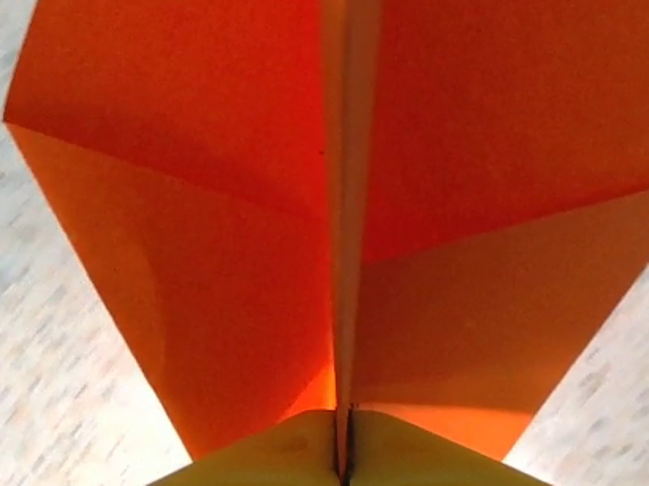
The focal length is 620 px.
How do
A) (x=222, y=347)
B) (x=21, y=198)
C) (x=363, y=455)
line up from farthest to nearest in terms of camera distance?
(x=21, y=198) > (x=222, y=347) > (x=363, y=455)

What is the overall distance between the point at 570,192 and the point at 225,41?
5.0cm

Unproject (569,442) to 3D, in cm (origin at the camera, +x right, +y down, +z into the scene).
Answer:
(6.8, 5.6, 17.3)

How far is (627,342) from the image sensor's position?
163 mm

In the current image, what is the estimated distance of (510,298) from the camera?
0.289ft

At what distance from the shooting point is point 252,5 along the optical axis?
77 mm

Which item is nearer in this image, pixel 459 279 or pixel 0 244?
pixel 459 279

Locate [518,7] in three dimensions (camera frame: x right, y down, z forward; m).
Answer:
(0.025, -0.030, 0.076)

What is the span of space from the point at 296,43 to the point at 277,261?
0.096ft

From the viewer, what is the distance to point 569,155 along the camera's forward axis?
8.1 cm

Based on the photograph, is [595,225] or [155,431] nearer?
[595,225]

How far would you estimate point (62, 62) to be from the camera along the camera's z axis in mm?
79

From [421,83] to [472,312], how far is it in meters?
0.033

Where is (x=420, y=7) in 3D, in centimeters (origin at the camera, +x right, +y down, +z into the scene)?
(1.2, -2.9, 7.4)

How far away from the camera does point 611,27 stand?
0.079 meters

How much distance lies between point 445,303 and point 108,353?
0.479 feet

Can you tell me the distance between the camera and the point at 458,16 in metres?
0.076

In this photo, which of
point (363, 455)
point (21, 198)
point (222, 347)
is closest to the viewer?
point (363, 455)

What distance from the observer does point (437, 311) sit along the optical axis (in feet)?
0.283

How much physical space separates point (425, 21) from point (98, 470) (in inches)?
7.60

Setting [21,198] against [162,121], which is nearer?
[162,121]

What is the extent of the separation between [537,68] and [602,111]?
0.43 inches

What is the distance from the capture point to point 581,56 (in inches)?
3.12
